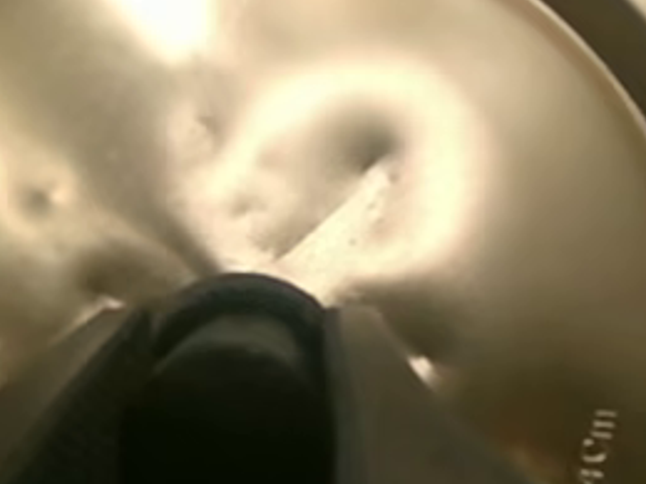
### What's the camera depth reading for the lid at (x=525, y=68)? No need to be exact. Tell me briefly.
Close to 13 cm.

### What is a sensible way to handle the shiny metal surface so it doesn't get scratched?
Grip gently, avoid scraping it

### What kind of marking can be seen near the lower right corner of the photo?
There is pale lettering that includes "cm".

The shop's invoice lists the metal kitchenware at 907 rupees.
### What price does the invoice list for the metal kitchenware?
907 rupees

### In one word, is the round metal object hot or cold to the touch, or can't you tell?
Unknown

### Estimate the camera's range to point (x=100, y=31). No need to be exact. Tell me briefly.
About 13 cm.

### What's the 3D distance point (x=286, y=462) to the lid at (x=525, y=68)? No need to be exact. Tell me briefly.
I get 6 cm.

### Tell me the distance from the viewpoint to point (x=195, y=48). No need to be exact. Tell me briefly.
Roughly 13 cm from the viewpoint.

